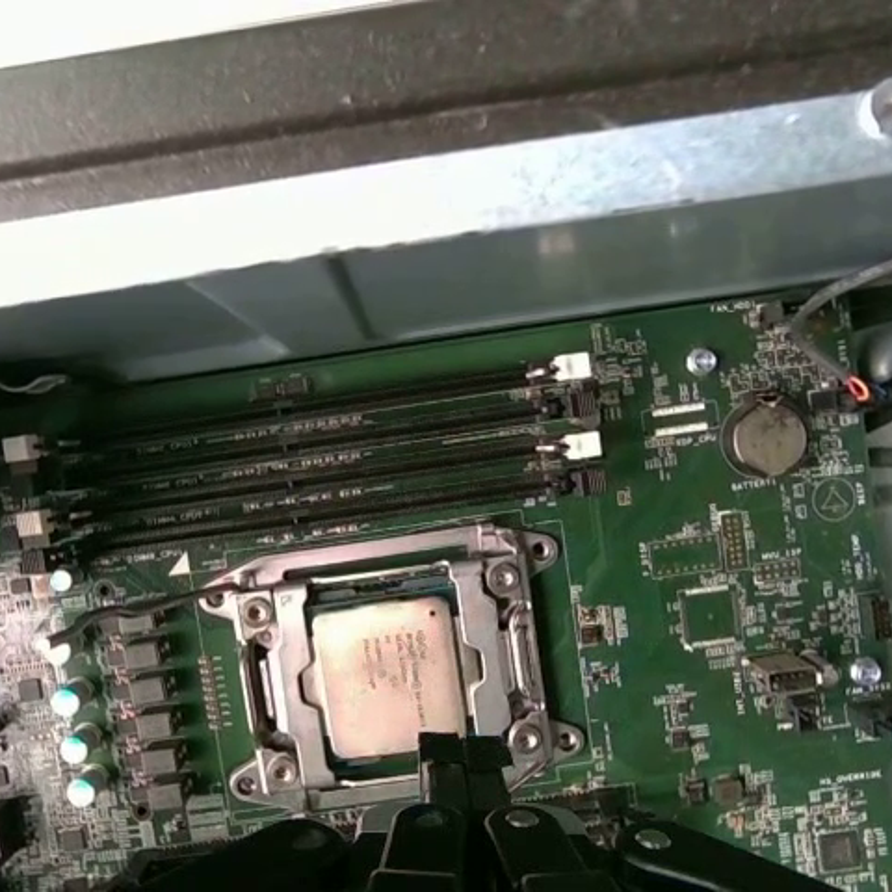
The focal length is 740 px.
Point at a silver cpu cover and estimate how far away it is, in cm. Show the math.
Location: (359, 658)
Edges: (246, 688), (537, 649)
Size in pixels = √((537 − 246)² + (688 − 649)²) = 294 px
True size ≈ 8.3 cm
Depth = focal length × true size ÷ size in pixels = 740 × 8.3 ÷ 294 = 20.9 cm
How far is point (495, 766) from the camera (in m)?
0.133
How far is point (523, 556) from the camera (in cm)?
20.5
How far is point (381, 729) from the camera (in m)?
0.204
